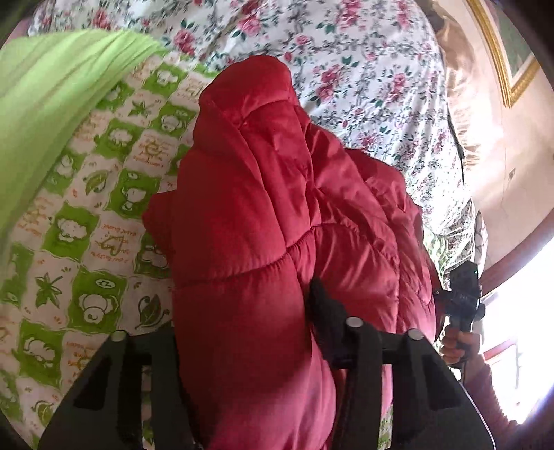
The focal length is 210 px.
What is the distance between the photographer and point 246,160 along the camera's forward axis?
0.345 ft

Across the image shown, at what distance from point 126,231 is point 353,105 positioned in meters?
0.335

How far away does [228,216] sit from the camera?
0.092 meters

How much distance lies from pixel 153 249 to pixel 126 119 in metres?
0.135

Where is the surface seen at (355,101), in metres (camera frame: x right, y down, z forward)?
(0.135, -0.190, 0.266)

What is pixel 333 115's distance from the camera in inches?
11.44

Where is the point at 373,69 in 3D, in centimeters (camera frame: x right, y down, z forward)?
(15.1, -22.3, 21.4)

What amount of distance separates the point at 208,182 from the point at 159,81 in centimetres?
18.7

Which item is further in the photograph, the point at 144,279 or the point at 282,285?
the point at 144,279

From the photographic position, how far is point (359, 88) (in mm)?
245

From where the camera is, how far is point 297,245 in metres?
0.116

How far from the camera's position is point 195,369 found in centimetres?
6.3

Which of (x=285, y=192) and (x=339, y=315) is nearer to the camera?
(x=339, y=315)

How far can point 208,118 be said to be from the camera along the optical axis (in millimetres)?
113

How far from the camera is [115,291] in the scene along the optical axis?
11.5 centimetres

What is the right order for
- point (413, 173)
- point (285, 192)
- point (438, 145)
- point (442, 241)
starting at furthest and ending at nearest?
point (442, 241)
point (413, 173)
point (438, 145)
point (285, 192)

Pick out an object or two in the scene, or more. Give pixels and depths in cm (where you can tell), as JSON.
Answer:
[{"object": "puffy red quilted jacket", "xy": [260, 225], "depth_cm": 9.6}, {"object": "white rose-printed quilt", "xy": [346, 69], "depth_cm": 22.1}, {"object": "plain lime-green cloth", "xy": [52, 104]}]
